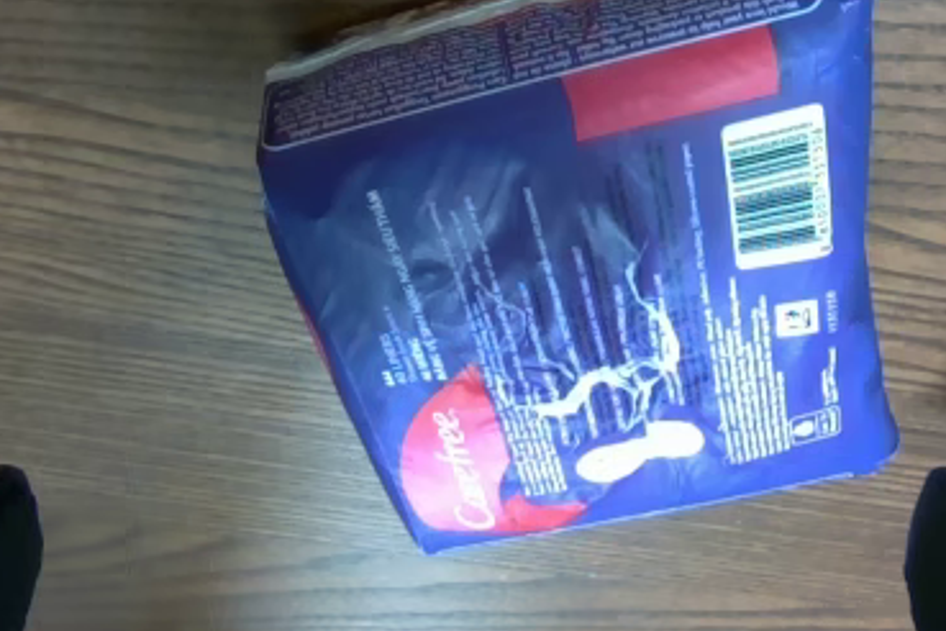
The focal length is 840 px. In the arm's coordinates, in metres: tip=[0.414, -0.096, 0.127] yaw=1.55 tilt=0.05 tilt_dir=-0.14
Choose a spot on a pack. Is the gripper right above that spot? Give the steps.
Pack: at (565, 155)
Going straight down, the gripper lands at: (455, 209)
Gap right in the picture ≈ 0.020 m
Gap up in the picture ≈ 0.011 m
Picture right, in the arm's axes = (cos(yaw), sin(yaw)) = (cos(1.55), sin(1.55)) = (0.021, 1.000)
Picture up, in the arm's axes = (-sin(yaw), cos(yaw)) = (-1.000, 0.021)
Move = gap right × picture right + gap up × picture up = 0.020 × (0.021, 1.000) + 0.011 × (-1.000, 0.021) = (-0.011, 0.020) m
Target = tip + move = (0.414, -0.096) + (-0.011, 0.020) = (0.403, -0.076) m
Distance to move = √((-0.011)² + 0.020²) = 0.023 m
Lined up (within 0.02 m)? 0.023 ≥ 0.02, so no
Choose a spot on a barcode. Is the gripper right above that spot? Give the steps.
Barcode: at (775, 155)
Going straight down, the gripper lands at: (455, 209)
Gap right in the picture ≈ 0.059 m
Gap up in the picture ≈ 0.012 m
Picture right, in the arm's axes = (cos(yaw), sin(yaw)) = (cos(1.55), sin(1.55)) = (0.021, 1.000)
Picture up, in the arm's axes = (-sin(yaw), cos(yaw)) = (-1.000, 0.021)
Move = gap right × picture right + gap up × picture up = 0.059 × (0.021, 1.000) + 0.012 × (-1.000, 0.021) = (-0.011, 0.059) m
Target = tip + move = (0.414, -0.096) + (-0.011, 0.059) = (0.403, -0.037) m
Distance to move = √((-0.011)² + 0.059²) = 0.060 m
Lined up (within 0.02 m)? 0.060 ≥ 0.02, so no
